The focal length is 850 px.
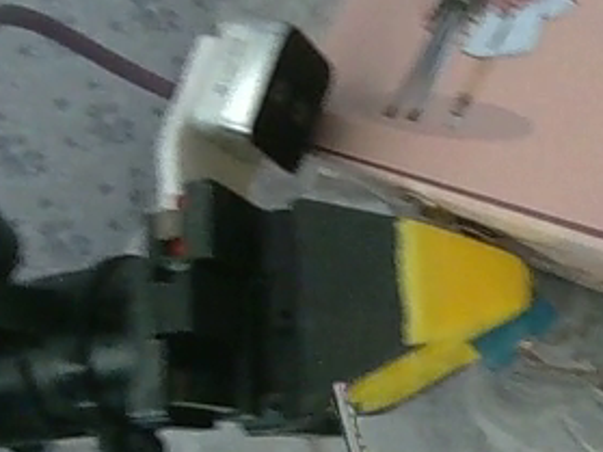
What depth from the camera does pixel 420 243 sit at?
0.745 ft

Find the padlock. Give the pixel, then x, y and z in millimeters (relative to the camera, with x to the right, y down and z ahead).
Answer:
(519, 331), at (62, 30, 236)

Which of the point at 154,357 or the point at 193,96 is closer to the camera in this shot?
the point at 154,357

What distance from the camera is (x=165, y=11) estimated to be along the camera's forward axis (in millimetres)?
827

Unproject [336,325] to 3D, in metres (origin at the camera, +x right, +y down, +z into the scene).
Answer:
(0.010, 0.027, 0.232)

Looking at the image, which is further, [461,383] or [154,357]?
[461,383]

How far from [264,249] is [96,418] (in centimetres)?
7.7

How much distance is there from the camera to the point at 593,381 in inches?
11.56

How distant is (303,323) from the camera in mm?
236

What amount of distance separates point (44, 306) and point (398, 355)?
12.0 cm

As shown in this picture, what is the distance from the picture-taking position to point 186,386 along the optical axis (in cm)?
23.0

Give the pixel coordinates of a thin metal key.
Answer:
(355, 442)

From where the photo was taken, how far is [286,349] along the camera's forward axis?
0.792 feet

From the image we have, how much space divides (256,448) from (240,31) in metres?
0.264

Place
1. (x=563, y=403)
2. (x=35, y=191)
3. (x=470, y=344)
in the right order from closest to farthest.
(x=470, y=344), (x=563, y=403), (x=35, y=191)

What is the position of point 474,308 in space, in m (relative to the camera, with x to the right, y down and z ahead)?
(0.047, 0.022, 0.227)

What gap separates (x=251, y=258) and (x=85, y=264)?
0.584 metres

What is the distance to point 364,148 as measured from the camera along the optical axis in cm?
27.2

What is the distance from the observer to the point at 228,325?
24.2 cm
